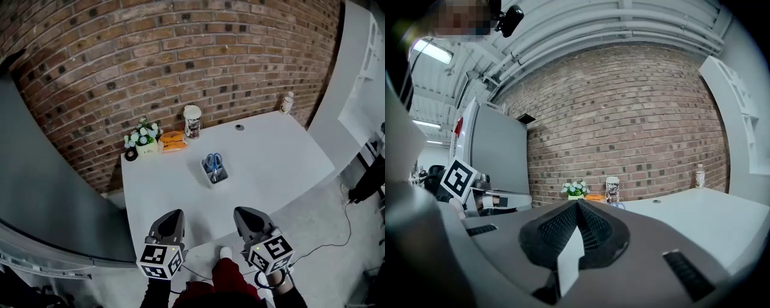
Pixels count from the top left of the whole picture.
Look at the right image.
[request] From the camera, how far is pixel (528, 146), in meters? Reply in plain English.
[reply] The distance between the lens and pixel (528, 146) is 0.903m.
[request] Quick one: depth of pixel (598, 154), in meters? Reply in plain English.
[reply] The distance from the camera to pixel (598, 154) is 0.673m.
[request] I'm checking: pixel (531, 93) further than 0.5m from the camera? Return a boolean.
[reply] True
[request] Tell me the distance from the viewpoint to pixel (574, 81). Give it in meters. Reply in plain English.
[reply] Along the camera's viewing axis, pixel (574, 81) is 0.787m out.
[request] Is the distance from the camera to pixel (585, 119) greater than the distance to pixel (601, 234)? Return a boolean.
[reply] True
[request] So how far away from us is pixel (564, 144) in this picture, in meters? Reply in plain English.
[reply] In camera coordinates, pixel (564, 144) has a depth of 0.766m.
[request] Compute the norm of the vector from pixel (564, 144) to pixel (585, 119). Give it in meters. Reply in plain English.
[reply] The actual distance between pixel (564, 144) and pixel (585, 119) is close to 0.273m.
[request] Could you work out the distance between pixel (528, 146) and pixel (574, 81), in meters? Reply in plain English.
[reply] As the crow flies, pixel (528, 146) to pixel (574, 81) is 0.834m.
